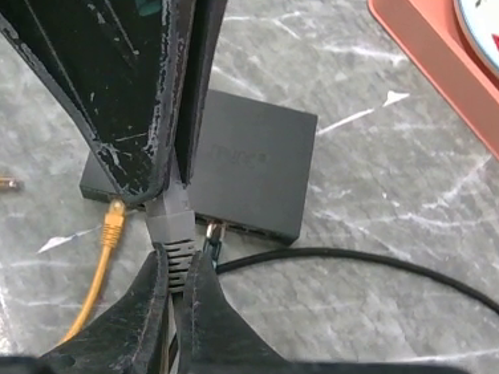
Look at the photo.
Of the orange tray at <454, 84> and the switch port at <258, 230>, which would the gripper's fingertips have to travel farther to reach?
The orange tray.

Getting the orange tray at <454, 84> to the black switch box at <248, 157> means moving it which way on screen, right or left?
Left.

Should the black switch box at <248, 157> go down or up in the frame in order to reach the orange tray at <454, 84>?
Up.

